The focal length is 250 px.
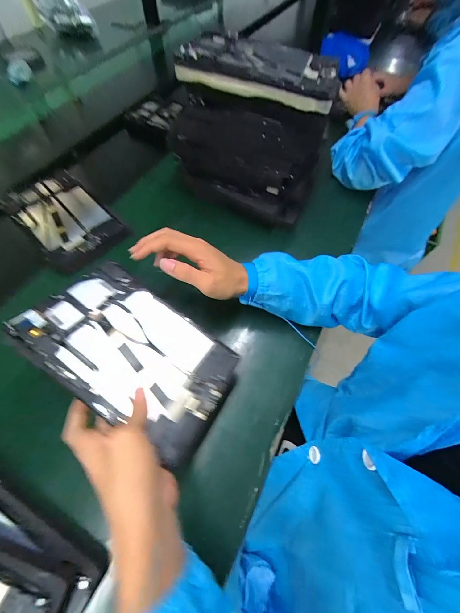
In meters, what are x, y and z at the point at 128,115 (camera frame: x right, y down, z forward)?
(-0.265, -0.498, 0.645)

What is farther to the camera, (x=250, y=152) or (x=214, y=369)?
(x=250, y=152)

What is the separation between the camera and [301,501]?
0.312 metres

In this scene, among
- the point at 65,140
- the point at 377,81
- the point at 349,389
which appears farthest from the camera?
the point at 65,140

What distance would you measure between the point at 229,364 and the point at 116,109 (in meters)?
1.252

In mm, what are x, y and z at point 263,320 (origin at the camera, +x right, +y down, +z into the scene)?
(59, 24, 435)

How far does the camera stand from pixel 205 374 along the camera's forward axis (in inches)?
12.39

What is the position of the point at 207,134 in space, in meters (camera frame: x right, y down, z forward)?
(-0.041, -0.310, 0.447)

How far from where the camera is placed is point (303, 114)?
1.266 ft

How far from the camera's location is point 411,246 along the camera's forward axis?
842 mm

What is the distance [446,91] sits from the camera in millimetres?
450

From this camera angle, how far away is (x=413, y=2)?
1.183 metres

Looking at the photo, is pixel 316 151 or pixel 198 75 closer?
pixel 198 75

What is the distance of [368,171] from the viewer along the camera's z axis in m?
0.538

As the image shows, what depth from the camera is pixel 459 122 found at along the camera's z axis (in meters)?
0.478

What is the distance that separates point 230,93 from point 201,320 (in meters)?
0.360

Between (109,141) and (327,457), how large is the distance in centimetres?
88.9

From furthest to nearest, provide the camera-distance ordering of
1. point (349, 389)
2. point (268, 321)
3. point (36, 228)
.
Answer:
point (36, 228), point (268, 321), point (349, 389)

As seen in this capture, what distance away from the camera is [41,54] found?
85.2 centimetres

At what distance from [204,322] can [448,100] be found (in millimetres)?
611

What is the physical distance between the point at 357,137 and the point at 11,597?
875 mm

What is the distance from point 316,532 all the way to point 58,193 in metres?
0.699

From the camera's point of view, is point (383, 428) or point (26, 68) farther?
point (26, 68)
